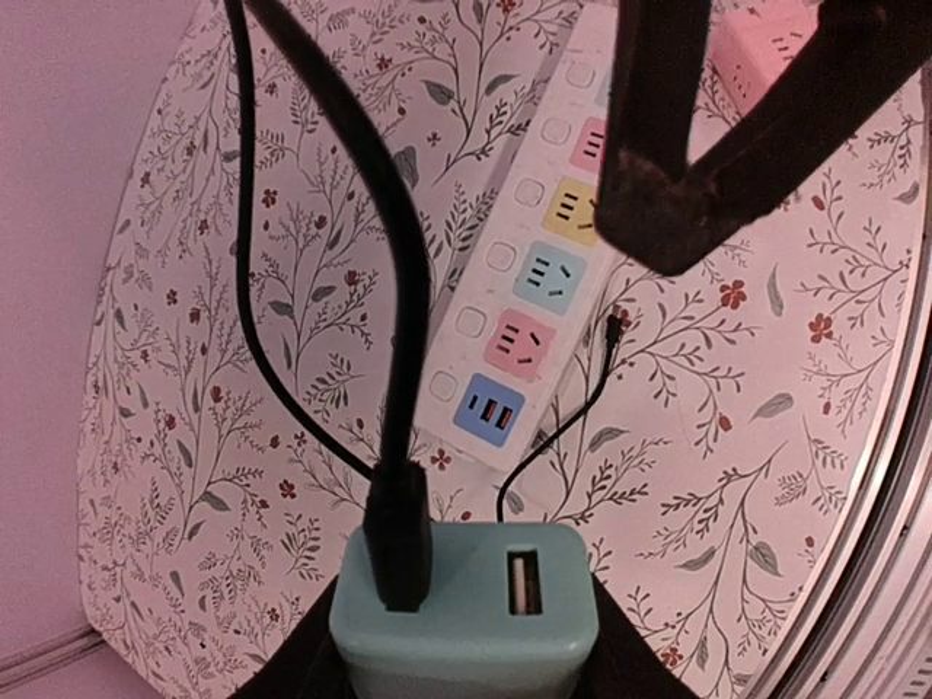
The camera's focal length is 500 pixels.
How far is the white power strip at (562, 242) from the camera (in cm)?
29.2
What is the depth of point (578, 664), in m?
0.062
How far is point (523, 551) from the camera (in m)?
0.075
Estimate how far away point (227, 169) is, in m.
0.393
